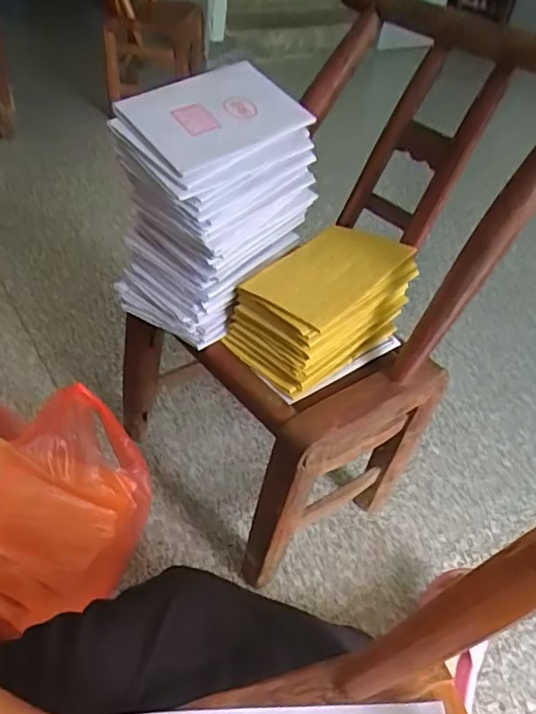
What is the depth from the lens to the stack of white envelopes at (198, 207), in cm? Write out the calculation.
Edges: (209, 70), (207, 347)
Actual size parallel to the image plane ≈ 34.2 cm
Apparent size = √((209 − 207)² + (347 − 70)²) = 277 px
Focal length ≈ 580 px
Depth = focal length × actual size / apparent size = 580 × 34.2 / 277 = 71.6 cm
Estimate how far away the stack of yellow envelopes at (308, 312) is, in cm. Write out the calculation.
Edges: (244, 363), (411, 246)
Actual size parallel to the image plane ≈ 26.2 cm
Apparent size = √((411 − 244)² + (363 − 246)²) = 204 px
Depth = focal length × actual size / apparent size = 580 × 26.2 / 204 = 74.5 cm
